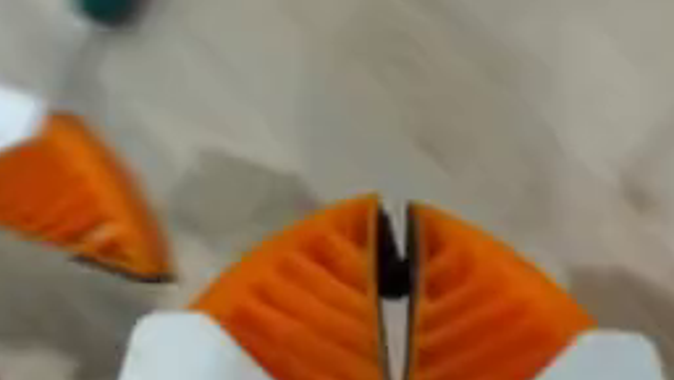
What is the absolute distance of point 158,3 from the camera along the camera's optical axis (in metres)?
0.48

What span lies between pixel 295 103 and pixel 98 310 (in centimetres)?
14.0

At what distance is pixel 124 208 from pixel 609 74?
0.732 feet

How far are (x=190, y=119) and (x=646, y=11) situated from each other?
0.22m

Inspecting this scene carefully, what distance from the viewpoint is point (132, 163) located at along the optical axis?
47.5 centimetres

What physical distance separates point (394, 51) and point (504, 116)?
0.196 feet

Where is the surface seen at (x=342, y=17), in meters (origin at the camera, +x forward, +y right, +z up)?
(0.447, 0.003, 0.081)

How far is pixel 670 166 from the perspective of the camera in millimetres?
392

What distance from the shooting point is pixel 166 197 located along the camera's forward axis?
0.47 metres

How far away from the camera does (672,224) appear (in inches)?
15.34

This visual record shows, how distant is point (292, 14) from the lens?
0.46 metres

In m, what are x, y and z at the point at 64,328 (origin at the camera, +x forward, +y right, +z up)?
(0.478, -0.134, -0.068)

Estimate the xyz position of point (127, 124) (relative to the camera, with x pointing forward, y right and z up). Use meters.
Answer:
(0.478, -0.103, 0.032)

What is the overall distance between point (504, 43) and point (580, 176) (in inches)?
2.69

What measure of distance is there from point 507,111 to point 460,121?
0.02m

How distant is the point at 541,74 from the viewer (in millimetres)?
414

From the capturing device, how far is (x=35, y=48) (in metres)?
0.50

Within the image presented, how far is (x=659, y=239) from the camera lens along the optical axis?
1.282 feet
